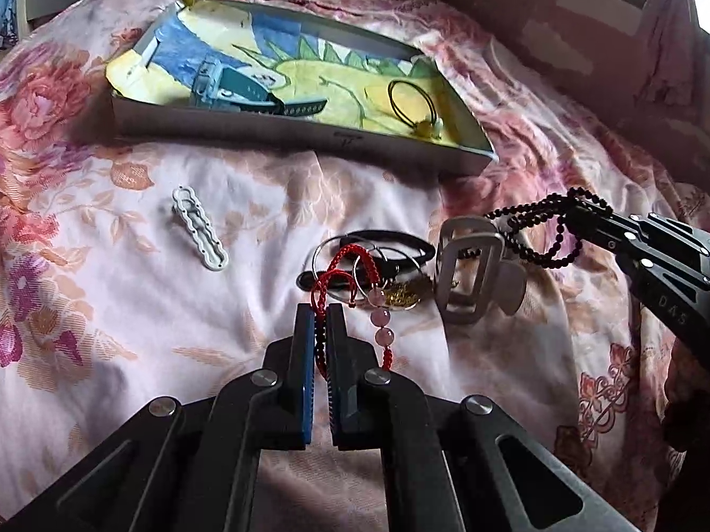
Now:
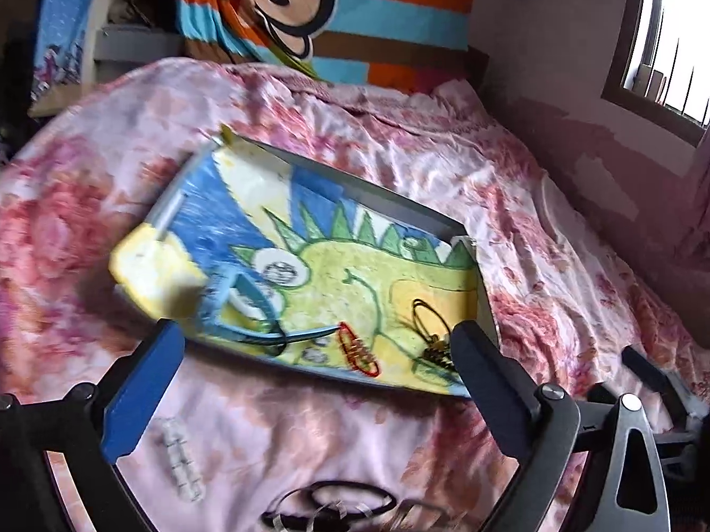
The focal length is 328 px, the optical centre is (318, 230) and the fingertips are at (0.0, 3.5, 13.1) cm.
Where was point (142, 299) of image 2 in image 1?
[139, 100]
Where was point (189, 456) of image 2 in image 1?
[207, 221]
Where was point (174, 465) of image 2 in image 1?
[192, 232]
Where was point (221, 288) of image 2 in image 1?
[212, 71]
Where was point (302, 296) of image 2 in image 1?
[286, 93]
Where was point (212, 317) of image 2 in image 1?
[209, 92]
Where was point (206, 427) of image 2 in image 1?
[218, 196]
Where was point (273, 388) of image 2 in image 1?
[276, 160]
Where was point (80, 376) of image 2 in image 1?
[78, 180]
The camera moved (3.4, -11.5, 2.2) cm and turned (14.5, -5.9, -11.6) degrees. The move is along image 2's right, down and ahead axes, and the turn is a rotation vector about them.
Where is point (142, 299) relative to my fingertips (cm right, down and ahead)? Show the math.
Same point in image 1: (139, 100)
Lens distortion: too large to triangulate
Depth ~ 21.4 cm
Right of the camera ~ -12.9 cm
Down from the camera ~ 5.1 cm
From the fingertips = (right, down, depth) - fingertips = (-12.9, 5.1, 21.4) - (0.0, 3.5, 13.1) = (-12.9, 1.6, 8.3) cm
Between the fingers? no
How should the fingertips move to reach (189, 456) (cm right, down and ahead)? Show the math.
Same point in image 1: (207, 221)
Lens distortion: too large to triangulate
Depth ~ 16.2 cm
Right of the camera ~ -8.2 cm
Down from the camera ~ 14.5 cm
From the fingertips = (right, down, depth) - fingertips = (-8.2, 14.5, 16.2) - (0.0, 3.5, 13.1) = (-8.2, 11.0, 3.1) cm
Between the fingers? no
